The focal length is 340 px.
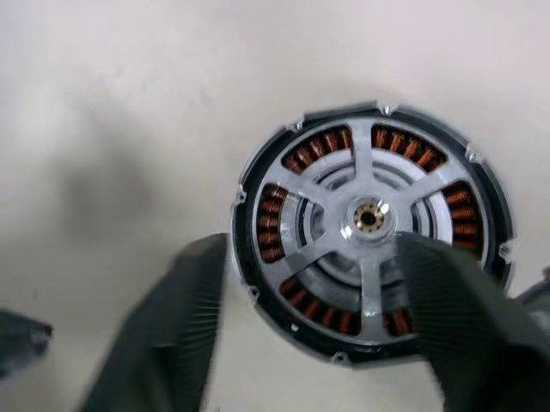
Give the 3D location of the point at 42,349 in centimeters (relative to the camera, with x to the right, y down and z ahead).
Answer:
(-6.2, 3.9, 9.0)

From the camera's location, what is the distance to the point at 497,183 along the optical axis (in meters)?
0.115

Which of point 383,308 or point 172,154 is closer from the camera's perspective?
point 383,308

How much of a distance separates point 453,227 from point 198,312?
95 millimetres

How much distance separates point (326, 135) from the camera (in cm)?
12.6

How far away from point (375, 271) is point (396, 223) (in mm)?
18

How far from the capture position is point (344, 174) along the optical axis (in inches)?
4.87

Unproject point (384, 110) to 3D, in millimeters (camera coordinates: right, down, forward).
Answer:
(41, -35, 125)

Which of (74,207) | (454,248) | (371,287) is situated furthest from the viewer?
(74,207)

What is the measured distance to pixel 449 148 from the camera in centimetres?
11.9

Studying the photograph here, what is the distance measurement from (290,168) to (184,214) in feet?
0.195

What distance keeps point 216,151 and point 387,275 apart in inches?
3.77

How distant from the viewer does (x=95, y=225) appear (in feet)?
0.517

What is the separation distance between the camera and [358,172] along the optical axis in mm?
122

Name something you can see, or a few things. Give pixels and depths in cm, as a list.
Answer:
- spoked rotor [369,219]: 11.8 cm
- motor housing [273,225]: 12.4 cm

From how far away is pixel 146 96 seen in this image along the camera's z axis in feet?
0.577

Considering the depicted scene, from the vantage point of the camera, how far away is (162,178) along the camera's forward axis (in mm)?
164
